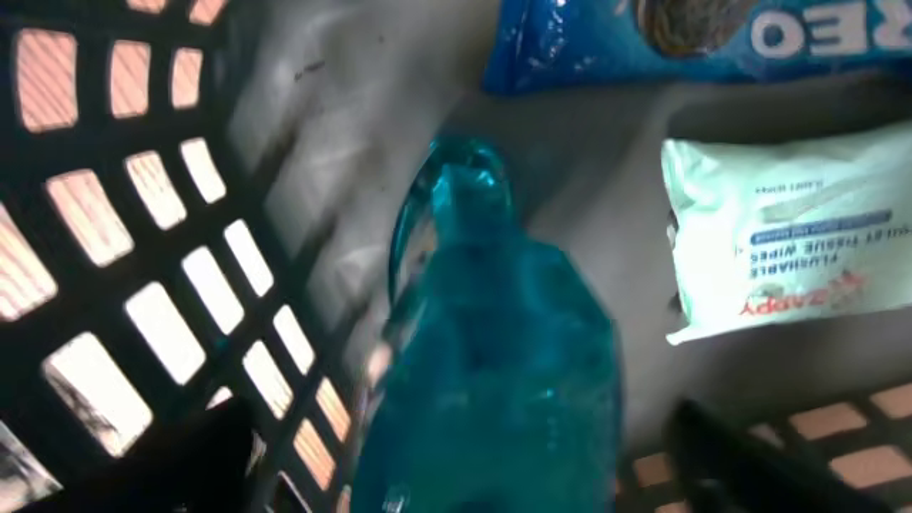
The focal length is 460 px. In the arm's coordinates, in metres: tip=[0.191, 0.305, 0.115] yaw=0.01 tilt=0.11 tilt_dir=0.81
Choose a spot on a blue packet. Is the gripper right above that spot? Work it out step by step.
Blue packet: pixel (572, 42)
Where the gripper would land: (439, 251)
Offset right in the picture ~ 0.041 m
Offset up in the picture ~ 0.077 m
Picture right, in the arm's axes = (cos(yaw), sin(yaw)) = (cos(0.01), sin(0.01)) = (1.000, 0.010)
Picture up, in the arm's axes = (-sin(yaw), cos(yaw)) = (-0.010, 1.000)
Move = offset right * picture right + offset up * picture up = 0.041 * (1.000, 0.010) + 0.077 * (-0.010, 1.000) = (0.040, 0.077) m
New position = tip + move = (0.191, 0.305) + (0.040, 0.077) = (0.231, 0.382) m
Distance to move = sqrt(0.040**2 + 0.077**2) = 0.087 m
Lined up (within 0.02 m)? 0.087 >= 0.02, so no
